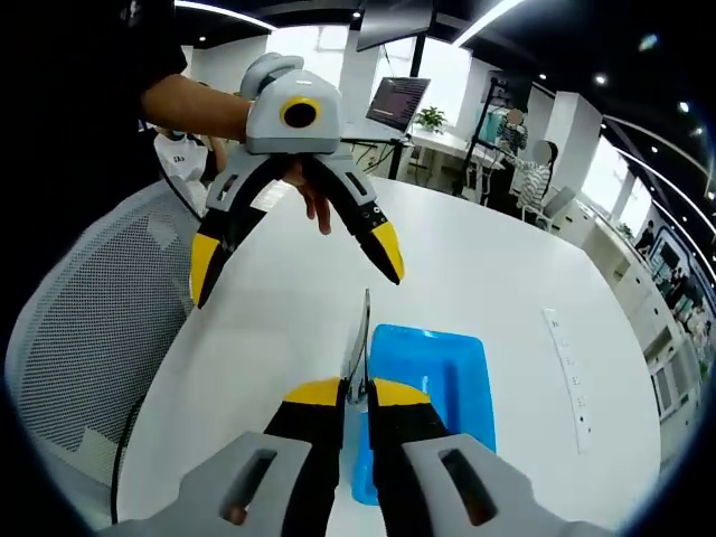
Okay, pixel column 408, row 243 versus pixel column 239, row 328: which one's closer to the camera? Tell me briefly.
Going with pixel column 239, row 328.
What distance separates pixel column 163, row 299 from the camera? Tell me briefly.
Depth: 22.9cm.
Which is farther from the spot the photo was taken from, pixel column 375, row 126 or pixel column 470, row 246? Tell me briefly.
Pixel column 375, row 126, it's more distant.
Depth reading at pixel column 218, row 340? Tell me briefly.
Estimated at 23.1cm.
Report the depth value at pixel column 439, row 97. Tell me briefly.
It's about 297.4cm away.
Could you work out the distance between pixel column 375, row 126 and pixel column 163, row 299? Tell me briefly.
It's about 86.5cm.
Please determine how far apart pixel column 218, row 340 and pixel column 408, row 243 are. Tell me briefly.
Straight line: 35.6cm.
